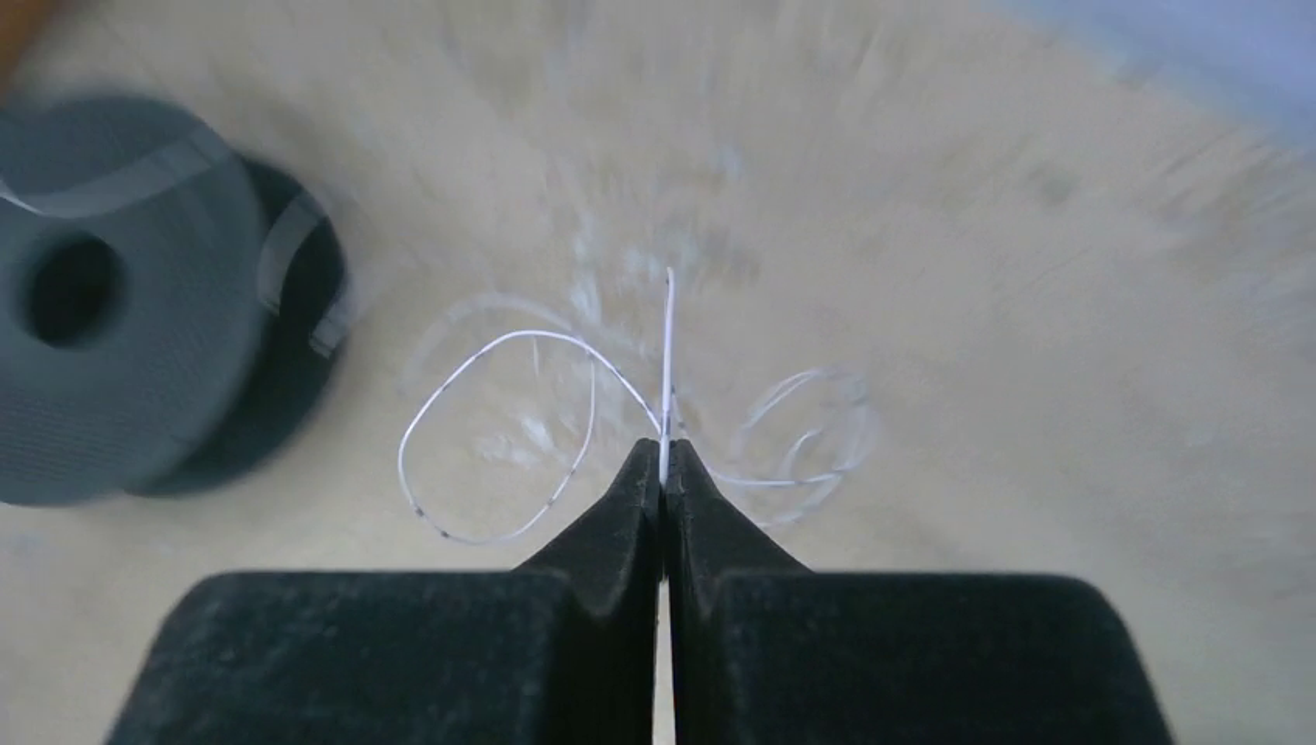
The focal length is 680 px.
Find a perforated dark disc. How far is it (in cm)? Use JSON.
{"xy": [129, 306], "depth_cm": 30.4}
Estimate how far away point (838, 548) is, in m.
0.32
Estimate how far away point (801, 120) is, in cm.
34.8
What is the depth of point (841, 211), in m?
0.34
